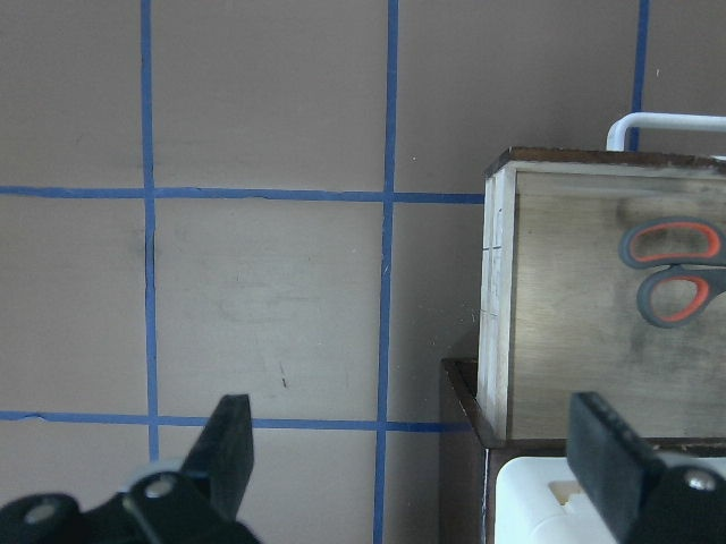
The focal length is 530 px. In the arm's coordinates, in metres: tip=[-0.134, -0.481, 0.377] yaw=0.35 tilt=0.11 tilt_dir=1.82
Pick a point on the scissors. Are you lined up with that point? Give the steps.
Scissors: at (709, 280)
Where the gripper would land: (388, 273)
Offset right in the image ≈ 0.248 m
Offset up in the image ≈ 0.004 m
Image right, in the arm's axes = (cos(yaw), sin(yaw)) = (cos(0.35), sin(0.35)) = (0.939, 0.343)
Image up, in the arm's axes = (-sin(yaw), cos(yaw)) = (-0.343, 0.939)
Move = offset right × image right + offset up × image up = 0.248 × (0.939, 0.343) + 0.004 × (-0.343, 0.939) = (0.231, 0.089) m
Goal = tip + move = (-0.134, -0.481) + (0.231, 0.089) = (0.097, -0.392) m
Length of the move = √(0.231² + 0.089²) = 0.248 m
Lined up (within 0.02 m)? 0.248 ≥ 0.02, so no
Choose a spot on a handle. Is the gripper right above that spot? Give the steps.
Handle: at (636, 232)
Where the gripper would land: (388, 273)
Offset right in the image ≈ 0.192 m
Offset up in the image ≈ 0.042 m
Image right, in the arm's axes = (cos(yaw), sin(yaw)) = (cos(0.35), sin(0.35)) = (0.939, 0.343)
Image up, in the arm's axes = (-sin(yaw), cos(yaw)) = (-0.343, 0.939)
Move = offset right × image right + offset up × image up = 0.192 × (0.939, 0.343) + 0.042 × (-0.343, 0.939) = (0.166, 0.105) m
Goal = tip + move = (-0.134, -0.481) + (0.166, 0.105) = (0.032, -0.376) m
Length of the move = √(0.166² + 0.105²) = 0.196 m
Lined up (within 0.02 m)? 0.196 ≥ 0.02, so no
